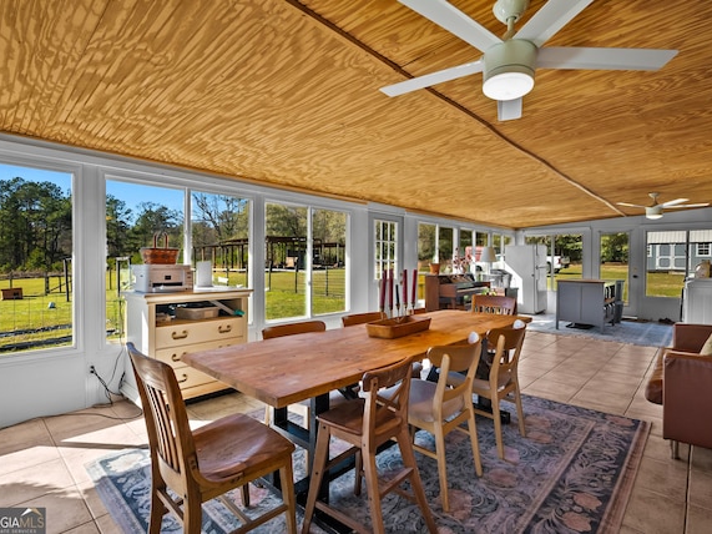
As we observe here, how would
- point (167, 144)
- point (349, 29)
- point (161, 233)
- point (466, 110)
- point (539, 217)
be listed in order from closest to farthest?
point (349, 29)
point (466, 110)
point (167, 144)
point (161, 233)
point (539, 217)

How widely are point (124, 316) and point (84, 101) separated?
6.75 ft

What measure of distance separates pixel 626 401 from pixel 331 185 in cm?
393

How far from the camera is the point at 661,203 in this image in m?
6.33

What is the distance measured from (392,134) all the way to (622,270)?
857 cm

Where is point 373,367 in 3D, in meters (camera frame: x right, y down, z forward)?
(0.09, 0.48, 1.78)

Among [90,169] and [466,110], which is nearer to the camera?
[466,110]

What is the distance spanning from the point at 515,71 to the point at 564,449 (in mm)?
2445

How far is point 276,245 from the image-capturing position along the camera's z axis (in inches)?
192

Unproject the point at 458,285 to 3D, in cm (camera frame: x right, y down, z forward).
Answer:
(186, 33, 671)

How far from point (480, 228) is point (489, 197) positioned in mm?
3323

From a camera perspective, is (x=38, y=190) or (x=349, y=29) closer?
(x=349, y=29)

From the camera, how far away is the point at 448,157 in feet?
12.1

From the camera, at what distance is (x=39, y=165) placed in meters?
3.17

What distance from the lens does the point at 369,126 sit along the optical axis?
2830 mm

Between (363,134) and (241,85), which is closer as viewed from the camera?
(241,85)

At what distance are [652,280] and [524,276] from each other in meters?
2.85

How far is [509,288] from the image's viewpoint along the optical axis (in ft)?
26.1

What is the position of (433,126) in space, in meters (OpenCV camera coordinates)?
(0.60, -1.08, 2.84)

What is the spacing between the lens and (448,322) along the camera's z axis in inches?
122

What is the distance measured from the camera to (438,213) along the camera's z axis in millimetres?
7338

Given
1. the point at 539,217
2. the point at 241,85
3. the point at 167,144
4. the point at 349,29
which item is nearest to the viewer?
the point at 349,29

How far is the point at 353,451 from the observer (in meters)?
1.88
